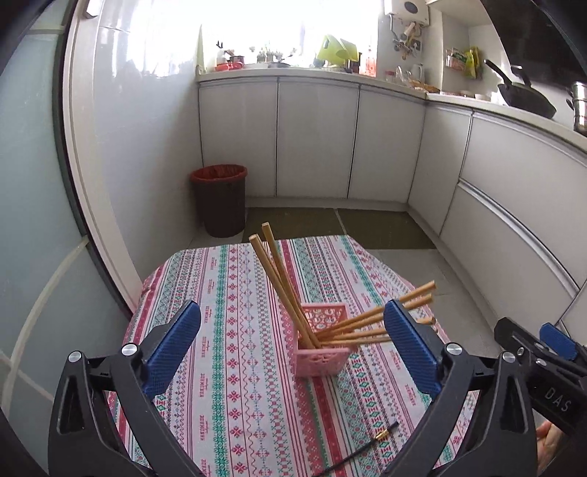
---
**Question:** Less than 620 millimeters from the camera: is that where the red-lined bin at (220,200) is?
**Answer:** no

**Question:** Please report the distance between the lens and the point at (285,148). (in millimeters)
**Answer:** From the lens, the point at (285,148) is about 1073 millimeters away.

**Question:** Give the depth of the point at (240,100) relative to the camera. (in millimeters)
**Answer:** Relative to the camera, the point at (240,100) sits at a depth of 919 millimeters.

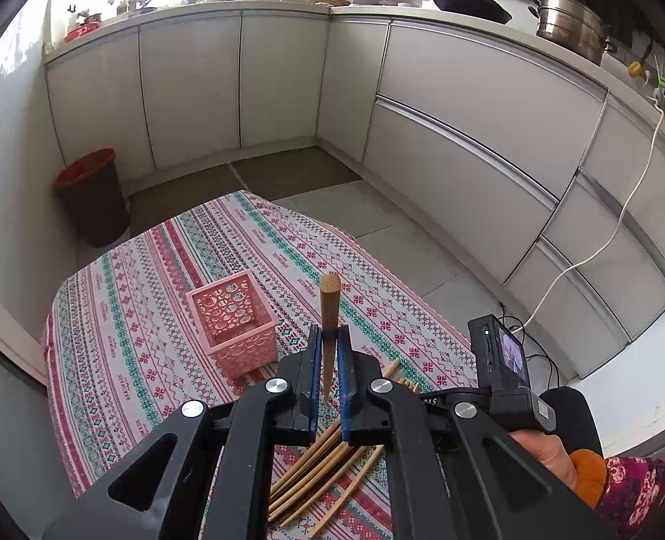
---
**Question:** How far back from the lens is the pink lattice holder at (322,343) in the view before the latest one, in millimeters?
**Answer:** Looking through the camera, the pink lattice holder at (322,343) in the view before the latest one is about 277 millimeters away.

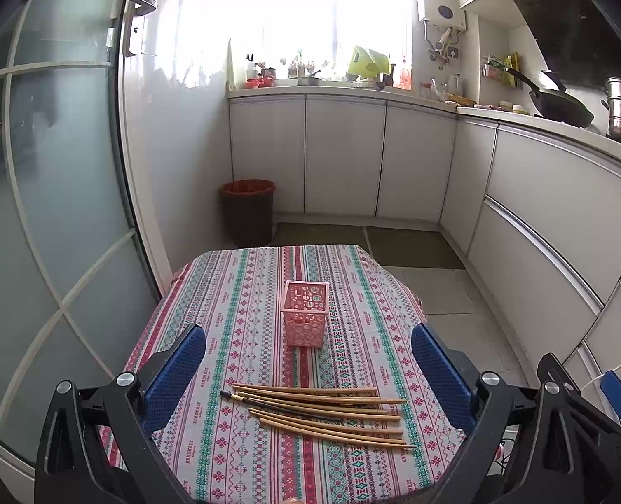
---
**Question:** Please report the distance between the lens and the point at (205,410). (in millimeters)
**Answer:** In this image, the depth of the point at (205,410) is roughly 317 millimeters.

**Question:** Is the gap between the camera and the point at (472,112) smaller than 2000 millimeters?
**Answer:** yes

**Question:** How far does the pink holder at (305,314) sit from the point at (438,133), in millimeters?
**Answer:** A string stretched from the point at (438,133) to the pink holder at (305,314) would measure 1216 millimeters.

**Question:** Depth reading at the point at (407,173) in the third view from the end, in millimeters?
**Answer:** The photo places the point at (407,173) in the third view from the end at a depth of 1159 millimeters.

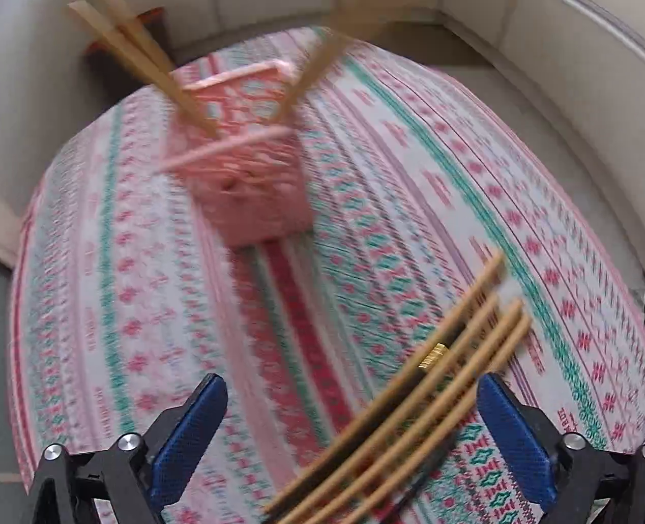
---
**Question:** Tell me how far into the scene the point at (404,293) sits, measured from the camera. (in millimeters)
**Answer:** From the lens, the point at (404,293) is about 200 millimeters away.

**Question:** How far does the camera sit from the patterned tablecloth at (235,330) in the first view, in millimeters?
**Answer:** Along the camera's viewing axis, the patterned tablecloth at (235,330) in the first view is 358 millimeters out.

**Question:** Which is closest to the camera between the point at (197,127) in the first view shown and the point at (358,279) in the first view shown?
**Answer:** Measured from the camera, the closer of the point at (197,127) in the first view shown and the point at (358,279) in the first view shown is the point at (358,279) in the first view shown.

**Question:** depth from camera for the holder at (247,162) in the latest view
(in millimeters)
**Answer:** Relative to the camera, the holder at (247,162) in the latest view sits at a depth of 148 millimeters.

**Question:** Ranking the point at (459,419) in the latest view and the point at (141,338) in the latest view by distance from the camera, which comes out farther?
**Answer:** Between the point at (459,419) in the latest view and the point at (141,338) in the latest view, the one lying at greater depth is the point at (141,338) in the latest view.

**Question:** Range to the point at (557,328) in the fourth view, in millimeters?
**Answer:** The camera sees the point at (557,328) in the fourth view at a depth of 177 millimeters.

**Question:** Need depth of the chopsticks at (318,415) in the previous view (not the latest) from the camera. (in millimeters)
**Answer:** The chopsticks at (318,415) in the previous view (not the latest) lies at roughly 328 millimeters from the camera.

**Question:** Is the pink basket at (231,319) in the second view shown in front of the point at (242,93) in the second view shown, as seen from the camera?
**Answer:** yes

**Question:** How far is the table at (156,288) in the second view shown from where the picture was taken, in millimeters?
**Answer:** The depth of the table at (156,288) in the second view shown is 361 millimeters.

